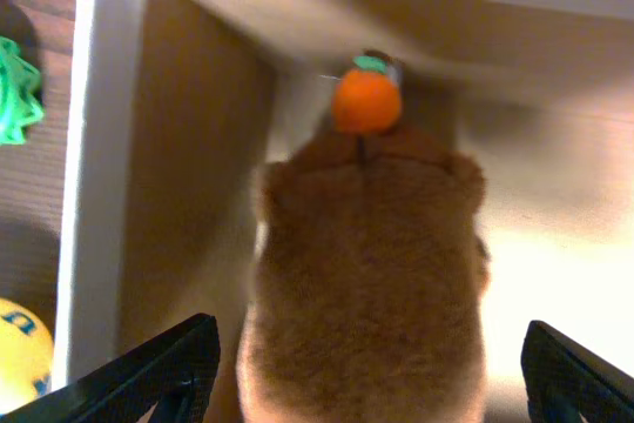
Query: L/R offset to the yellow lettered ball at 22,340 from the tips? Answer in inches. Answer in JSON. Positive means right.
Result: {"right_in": -5.6}
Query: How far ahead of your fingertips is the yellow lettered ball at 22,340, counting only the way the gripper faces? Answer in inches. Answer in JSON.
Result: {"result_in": 1.9}
